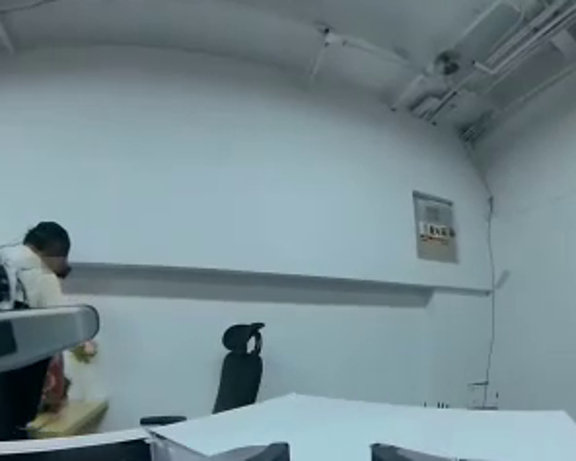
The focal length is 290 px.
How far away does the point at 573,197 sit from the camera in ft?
5.573

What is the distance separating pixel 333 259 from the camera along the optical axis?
6.321 feet

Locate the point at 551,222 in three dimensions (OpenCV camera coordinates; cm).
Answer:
(211.0, -16.7, 185.4)

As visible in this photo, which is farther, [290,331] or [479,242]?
[479,242]

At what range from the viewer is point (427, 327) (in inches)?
82.76

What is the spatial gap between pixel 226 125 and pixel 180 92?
0.421 m

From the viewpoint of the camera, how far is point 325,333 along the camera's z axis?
6.145 feet

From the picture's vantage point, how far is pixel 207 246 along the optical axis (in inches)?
68.37

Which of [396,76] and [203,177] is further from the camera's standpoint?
[396,76]

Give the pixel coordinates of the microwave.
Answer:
(429, 448)

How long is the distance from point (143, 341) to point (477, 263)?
2.706m

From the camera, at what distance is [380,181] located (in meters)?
2.230

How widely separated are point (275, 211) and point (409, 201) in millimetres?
1112

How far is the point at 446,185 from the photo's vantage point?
245.0 centimetres

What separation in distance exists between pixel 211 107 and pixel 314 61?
85.1cm

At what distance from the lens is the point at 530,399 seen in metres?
1.636

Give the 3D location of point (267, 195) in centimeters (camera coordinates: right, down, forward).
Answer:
(-13.3, -22.8, 193.5)
